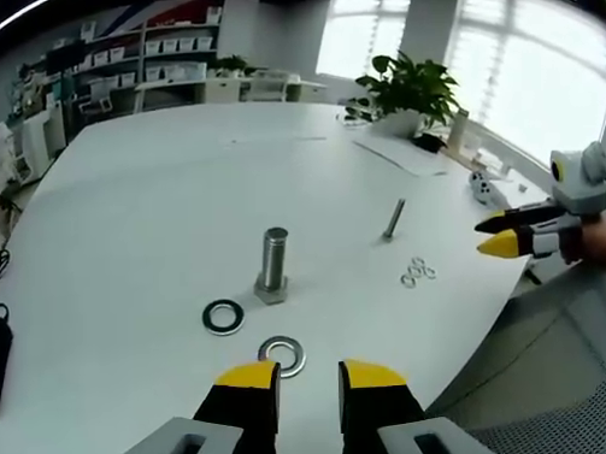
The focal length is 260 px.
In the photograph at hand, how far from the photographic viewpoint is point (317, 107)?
3.732 feet

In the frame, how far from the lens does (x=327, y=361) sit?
7.07 inches

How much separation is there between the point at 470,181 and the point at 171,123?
35.49 inches

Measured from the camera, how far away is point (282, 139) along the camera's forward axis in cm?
61.1

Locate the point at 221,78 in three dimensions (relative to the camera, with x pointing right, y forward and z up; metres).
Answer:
(-0.941, 2.499, 1.740)

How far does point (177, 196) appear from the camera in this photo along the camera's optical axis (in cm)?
33.7

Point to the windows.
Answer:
(507,66)

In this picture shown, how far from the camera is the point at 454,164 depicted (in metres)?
0.802

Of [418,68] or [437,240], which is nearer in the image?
[437,240]

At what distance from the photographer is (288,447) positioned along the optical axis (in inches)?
4.73

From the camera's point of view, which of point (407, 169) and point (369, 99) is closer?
point (407, 169)

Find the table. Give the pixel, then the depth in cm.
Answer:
[170,199], 33.0 cm

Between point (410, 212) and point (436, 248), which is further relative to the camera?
point (410, 212)

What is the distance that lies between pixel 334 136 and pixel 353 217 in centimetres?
43.1

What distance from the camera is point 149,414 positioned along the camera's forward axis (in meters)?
0.117

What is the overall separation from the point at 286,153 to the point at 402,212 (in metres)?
0.271

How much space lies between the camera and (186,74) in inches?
102.15

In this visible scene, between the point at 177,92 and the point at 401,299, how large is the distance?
4948 millimetres

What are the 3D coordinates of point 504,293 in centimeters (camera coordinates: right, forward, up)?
(29.2, 27.5, -8.8)
